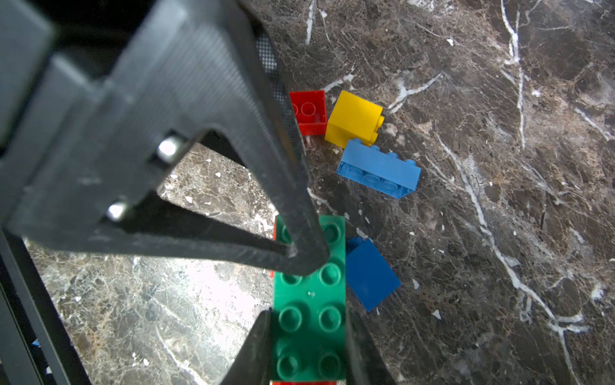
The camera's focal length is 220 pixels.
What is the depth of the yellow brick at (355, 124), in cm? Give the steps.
True size: about 4.3 cm
Endpoints: (331, 113), (377, 134)
Size in the image = sqrt((377 - 331)^2 + (134 - 113)^2) = 51 px
Distance = focal length * true size / size in the image = 220 * 4.3 / 51 = 18.5 cm
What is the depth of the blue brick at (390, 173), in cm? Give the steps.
True size: about 6.3 cm
Endpoints: (343, 154), (417, 184)
Size in the image = sqrt((417 - 343)^2 + (184 - 154)^2) = 80 px
Distance = focal length * true size / size in the image = 220 * 6.3 / 80 = 17.3 cm
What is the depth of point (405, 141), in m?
0.214
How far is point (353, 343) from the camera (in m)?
0.075
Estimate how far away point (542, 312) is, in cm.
18.6
